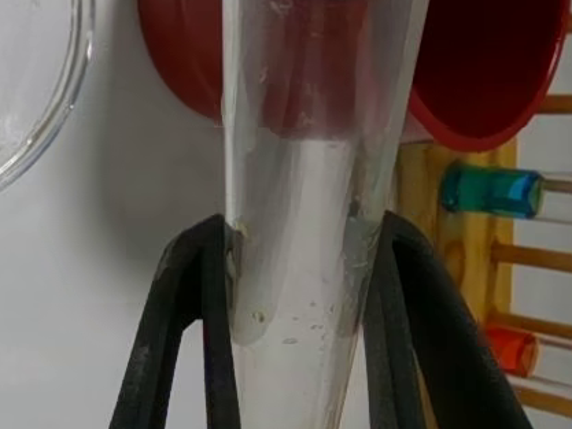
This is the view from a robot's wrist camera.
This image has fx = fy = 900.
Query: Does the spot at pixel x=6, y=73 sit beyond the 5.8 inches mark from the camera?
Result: yes
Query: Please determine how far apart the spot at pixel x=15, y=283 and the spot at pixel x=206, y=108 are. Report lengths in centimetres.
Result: Around 7.3 centimetres, point to point.
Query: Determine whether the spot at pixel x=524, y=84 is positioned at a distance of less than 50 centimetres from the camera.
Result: yes
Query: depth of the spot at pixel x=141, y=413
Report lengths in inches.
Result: Approximately 4.1 inches.
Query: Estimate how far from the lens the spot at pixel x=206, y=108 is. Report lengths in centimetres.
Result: Approximately 25.5 centimetres.
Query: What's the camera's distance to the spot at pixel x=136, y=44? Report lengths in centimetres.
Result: Roughly 25.0 centimetres.
